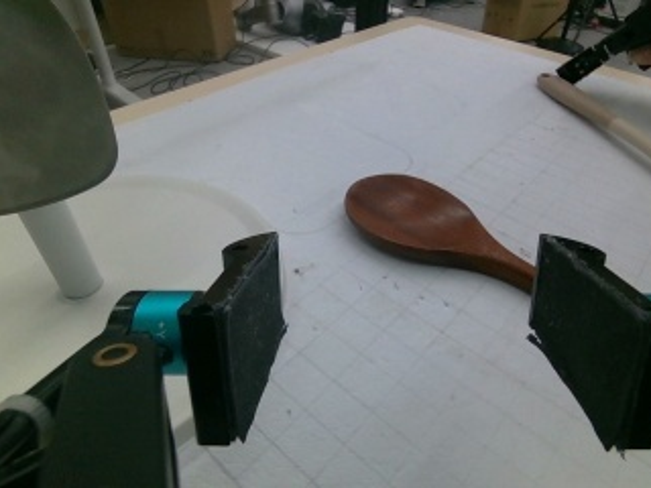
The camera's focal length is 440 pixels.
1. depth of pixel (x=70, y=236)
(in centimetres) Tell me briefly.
Pixel (x=70, y=236) is at a depth of 21.8 cm.
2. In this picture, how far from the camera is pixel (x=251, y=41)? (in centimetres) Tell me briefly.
Pixel (x=251, y=41) lies at roughly 239.5 cm from the camera.
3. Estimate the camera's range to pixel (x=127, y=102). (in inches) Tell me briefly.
The distance between the lens and pixel (x=127, y=102) is 68.5 in.
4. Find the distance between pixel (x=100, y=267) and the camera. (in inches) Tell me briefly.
The depth of pixel (x=100, y=267) is 10.0 in.
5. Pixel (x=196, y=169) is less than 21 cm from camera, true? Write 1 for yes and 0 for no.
0
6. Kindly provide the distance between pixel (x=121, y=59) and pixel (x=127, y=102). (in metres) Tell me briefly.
The distance separating pixel (x=121, y=59) and pixel (x=127, y=102) is roughly 0.665 m.
